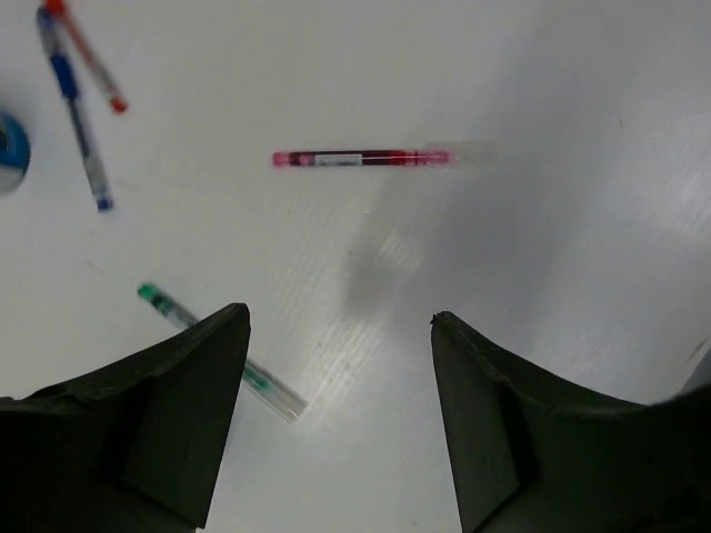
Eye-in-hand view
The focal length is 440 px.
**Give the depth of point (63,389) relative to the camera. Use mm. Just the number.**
79

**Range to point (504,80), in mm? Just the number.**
263

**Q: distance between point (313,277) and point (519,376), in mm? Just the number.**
209

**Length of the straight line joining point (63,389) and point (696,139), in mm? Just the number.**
316

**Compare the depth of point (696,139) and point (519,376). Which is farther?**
point (696,139)

